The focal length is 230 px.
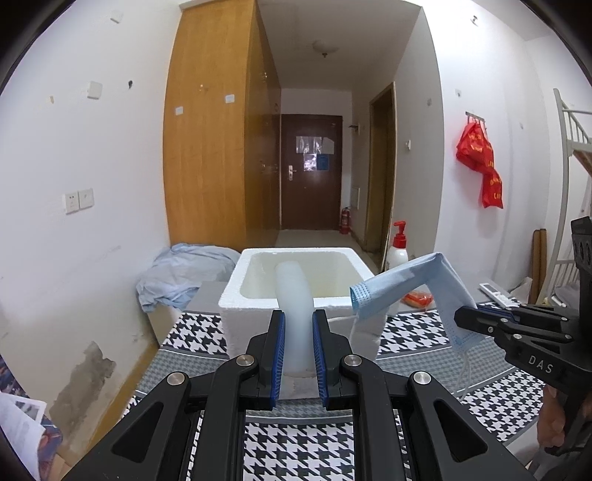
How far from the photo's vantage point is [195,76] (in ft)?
3.412

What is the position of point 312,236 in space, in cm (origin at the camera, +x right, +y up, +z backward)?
(22.9, 33.5, -364.6)

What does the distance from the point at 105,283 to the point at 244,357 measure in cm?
116.4

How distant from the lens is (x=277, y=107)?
2901mm

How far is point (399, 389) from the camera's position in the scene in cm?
6.6

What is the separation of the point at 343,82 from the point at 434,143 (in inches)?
100.97

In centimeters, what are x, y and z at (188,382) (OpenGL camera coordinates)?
(-3.9, -4.5, -6.5)

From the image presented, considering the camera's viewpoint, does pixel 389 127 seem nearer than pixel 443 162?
No

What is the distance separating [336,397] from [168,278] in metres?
1.276

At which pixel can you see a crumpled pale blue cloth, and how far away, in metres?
[185,274], 1.151 metres

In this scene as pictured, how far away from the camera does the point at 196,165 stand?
128.1 cm

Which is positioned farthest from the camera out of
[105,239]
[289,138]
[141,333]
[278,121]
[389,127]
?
[289,138]

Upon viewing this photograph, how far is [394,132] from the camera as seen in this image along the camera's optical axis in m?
1.845

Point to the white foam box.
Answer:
[237, 281]

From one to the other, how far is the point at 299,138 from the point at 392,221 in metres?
2.344

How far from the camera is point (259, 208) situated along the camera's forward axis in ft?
6.289

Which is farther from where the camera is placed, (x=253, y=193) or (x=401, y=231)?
(x=253, y=193)

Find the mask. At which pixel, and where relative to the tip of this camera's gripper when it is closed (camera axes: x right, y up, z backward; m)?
[407,281], offset (0.090, 0.015, -0.041)

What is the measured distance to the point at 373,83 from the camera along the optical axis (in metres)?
2.117

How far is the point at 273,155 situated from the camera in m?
2.740
